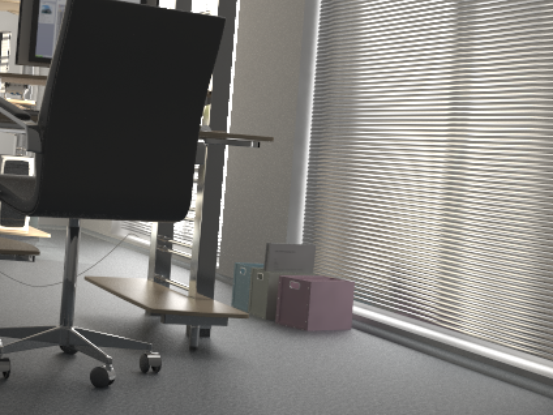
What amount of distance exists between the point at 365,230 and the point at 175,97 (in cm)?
193

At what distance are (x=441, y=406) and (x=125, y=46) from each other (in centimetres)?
135

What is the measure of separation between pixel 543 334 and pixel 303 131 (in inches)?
75.1

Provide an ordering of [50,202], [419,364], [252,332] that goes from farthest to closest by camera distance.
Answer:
[252,332], [419,364], [50,202]

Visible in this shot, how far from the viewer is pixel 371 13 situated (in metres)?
5.04

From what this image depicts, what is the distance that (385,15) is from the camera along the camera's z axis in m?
4.93

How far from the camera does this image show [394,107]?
482cm

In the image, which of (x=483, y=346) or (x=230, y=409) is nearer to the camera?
(x=230, y=409)

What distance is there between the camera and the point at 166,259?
15.2ft

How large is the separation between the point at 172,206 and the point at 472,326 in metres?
1.46

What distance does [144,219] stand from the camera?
3271 mm

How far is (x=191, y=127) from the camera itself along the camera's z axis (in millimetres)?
3276

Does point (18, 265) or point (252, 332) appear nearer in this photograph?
point (252, 332)

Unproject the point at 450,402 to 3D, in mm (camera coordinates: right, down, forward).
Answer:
(494, 558, 3478)

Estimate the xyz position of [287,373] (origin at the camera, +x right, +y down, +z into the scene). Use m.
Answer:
(0.03, 0.51, 3.66)

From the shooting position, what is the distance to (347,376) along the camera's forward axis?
3.72m

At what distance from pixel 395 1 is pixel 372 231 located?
3.15 feet

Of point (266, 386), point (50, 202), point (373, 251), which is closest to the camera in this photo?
point (50, 202)

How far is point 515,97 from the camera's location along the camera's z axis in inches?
162

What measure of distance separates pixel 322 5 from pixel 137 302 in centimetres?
209

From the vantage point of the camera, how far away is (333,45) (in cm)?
534

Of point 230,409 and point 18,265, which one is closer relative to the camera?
point 230,409

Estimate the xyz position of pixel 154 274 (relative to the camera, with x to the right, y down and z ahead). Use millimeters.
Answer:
(-485, 268, 4615)
